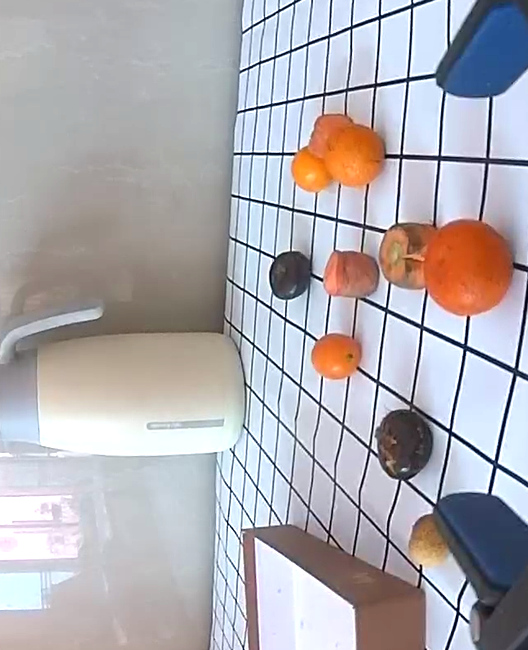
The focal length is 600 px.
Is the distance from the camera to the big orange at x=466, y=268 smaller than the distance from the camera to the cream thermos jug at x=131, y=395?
yes
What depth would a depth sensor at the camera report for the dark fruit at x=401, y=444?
about 12.7 inches
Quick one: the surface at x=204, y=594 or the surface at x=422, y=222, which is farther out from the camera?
the surface at x=204, y=594
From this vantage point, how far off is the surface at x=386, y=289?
about 14.6 inches
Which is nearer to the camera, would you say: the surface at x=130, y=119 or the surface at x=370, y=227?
the surface at x=370, y=227
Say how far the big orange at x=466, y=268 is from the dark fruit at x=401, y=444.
about 4.6 inches
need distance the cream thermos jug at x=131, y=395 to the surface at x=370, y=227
about 12.7 inches
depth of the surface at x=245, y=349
about 25.2 inches
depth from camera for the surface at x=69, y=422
about 23.2 inches
